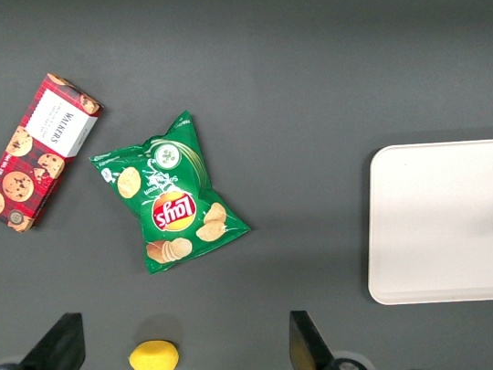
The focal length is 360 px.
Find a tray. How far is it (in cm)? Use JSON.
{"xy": [435, 190], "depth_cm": 54.2}
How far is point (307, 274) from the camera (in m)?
0.57
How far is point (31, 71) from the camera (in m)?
0.51
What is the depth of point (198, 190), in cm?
50.2
